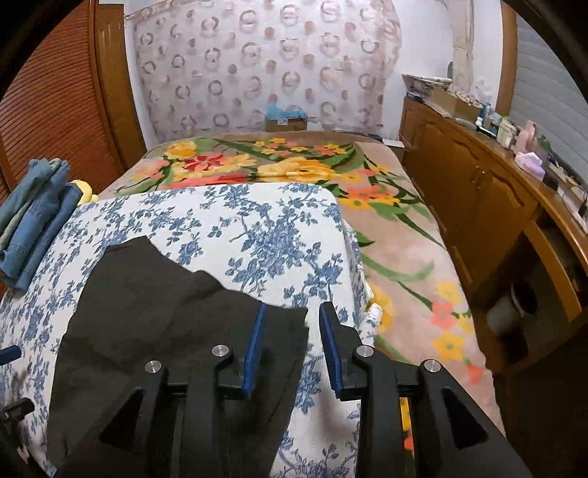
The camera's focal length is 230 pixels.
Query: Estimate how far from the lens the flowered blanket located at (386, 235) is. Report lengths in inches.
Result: 24.7 inches
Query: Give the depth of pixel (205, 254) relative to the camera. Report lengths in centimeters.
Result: 25.6 centimeters
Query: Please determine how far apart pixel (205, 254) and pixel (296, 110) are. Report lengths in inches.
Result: 72.7 inches
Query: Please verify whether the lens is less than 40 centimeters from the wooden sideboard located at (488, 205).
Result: Nope
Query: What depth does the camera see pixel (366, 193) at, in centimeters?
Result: 80.0 centimeters
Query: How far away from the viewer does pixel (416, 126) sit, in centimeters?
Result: 139.8 centimeters
